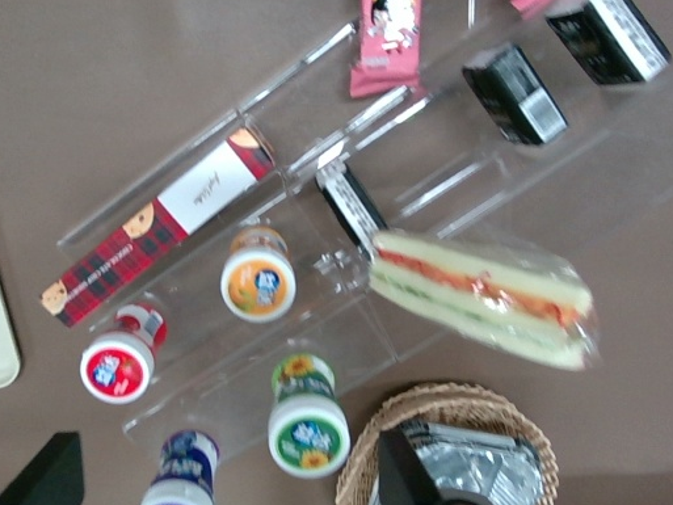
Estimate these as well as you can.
To reach the sandwich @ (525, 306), how far do I go left or right, up or down, forward or back, in inches? Format: JSON Use signs: + is right and down and forward.
Answer: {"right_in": 6.5, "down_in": -0.3, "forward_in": 5.9}
